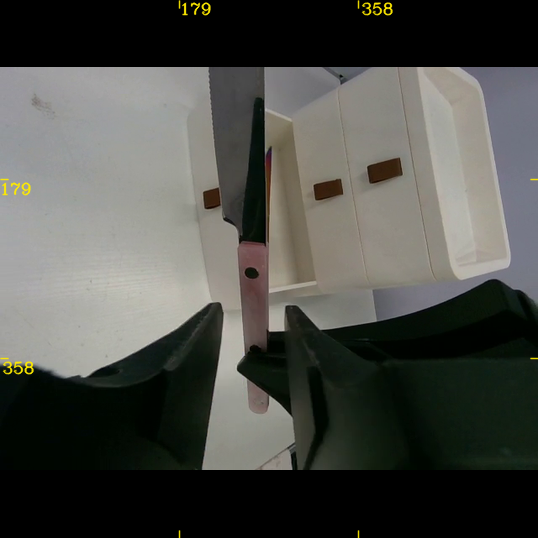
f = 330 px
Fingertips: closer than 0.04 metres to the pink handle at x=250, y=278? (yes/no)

Yes

